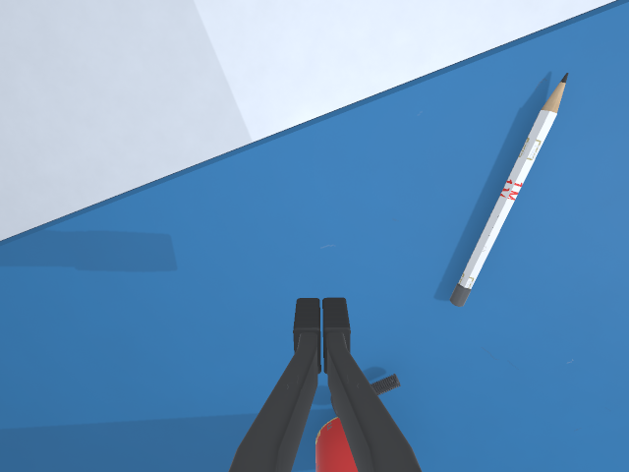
(1) Check: the spot at pixel [323, 224] nearer than 5 inches to camera?
Solution: no
(2) Depth check: which is nearer the camera, the spot at pixel [50, 271] or the spot at pixel [177, 122]?
Solution: the spot at pixel [50, 271]
(3) Has the pencil @ [508, 194] got more than 10 inches of space between it and the camera?
Solution: no
(4) The spot at pixel [523, 215] is how far from the camera in inches? Round it.
Solution: 7 inches
(5) What's the camera depth reading for the spot at pixel [462, 354] in inches? Round it.
Solution: 8 inches
(6) Determine the distance from the pencil @ [508, 194] to the spot at pixel [462, 354]. Measure in inches. Round it.
Solution: 4 inches
